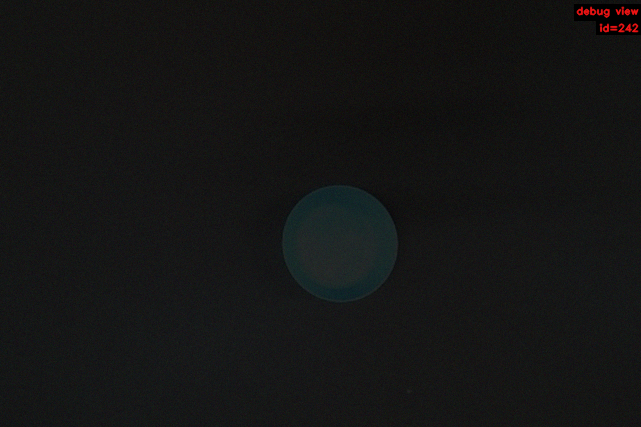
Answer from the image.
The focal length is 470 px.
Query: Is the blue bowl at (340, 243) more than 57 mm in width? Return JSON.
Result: {"value": true}
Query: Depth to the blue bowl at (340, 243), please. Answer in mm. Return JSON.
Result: {"value_mm": 527}
